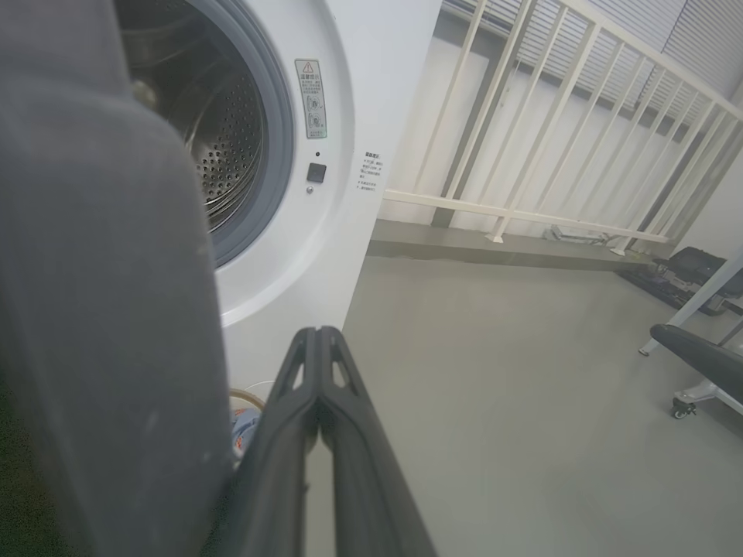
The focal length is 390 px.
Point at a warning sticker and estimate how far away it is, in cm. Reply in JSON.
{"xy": [309, 72], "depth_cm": 39.8}
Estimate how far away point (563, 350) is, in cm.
115.4
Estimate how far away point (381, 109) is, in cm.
43.2
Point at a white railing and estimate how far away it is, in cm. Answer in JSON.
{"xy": [604, 184], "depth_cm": 175.4}
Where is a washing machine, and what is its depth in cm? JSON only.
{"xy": [278, 78], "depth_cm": 39.0}
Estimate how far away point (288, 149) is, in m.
0.435
